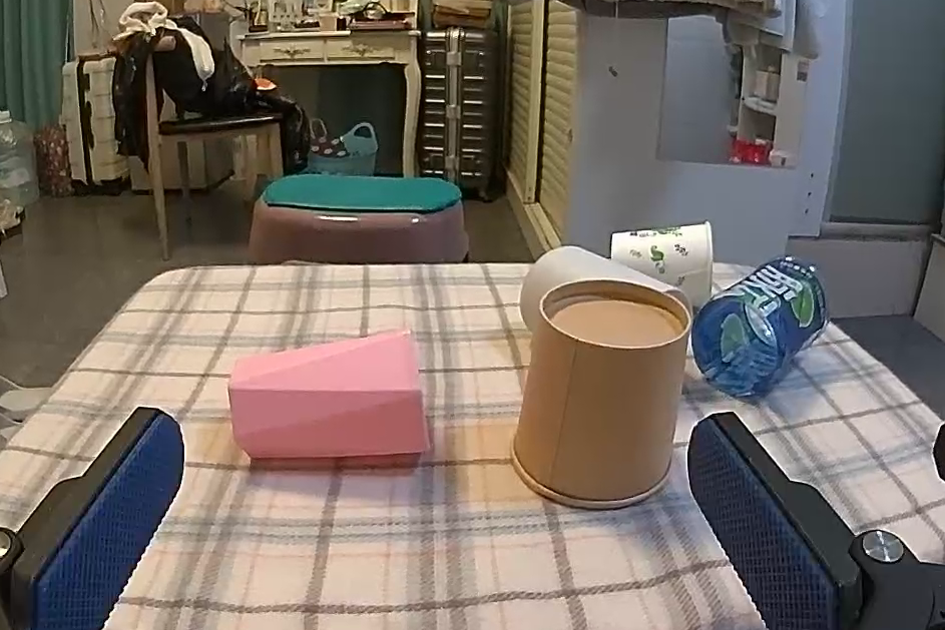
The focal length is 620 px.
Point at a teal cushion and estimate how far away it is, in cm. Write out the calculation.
Location: (361, 192)
Edge pixels: (265, 190), (460, 197)
Apparent size = sqrt((460 - 265)^2 + (197 - 190)^2) = 195 px
Physical size: about 31.5 cm
Distance from the camera = focal length * physical size / apparent size = 620 * 31.5 / 195 = 100.2 cm
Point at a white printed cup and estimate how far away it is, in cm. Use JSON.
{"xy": [663, 256], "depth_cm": 45.5}
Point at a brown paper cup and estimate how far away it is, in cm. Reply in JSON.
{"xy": [603, 397], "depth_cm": 25.8}
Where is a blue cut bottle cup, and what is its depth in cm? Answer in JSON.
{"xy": [759, 324], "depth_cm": 33.0}
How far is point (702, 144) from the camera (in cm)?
146.8
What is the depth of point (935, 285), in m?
1.404
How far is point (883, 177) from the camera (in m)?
1.407
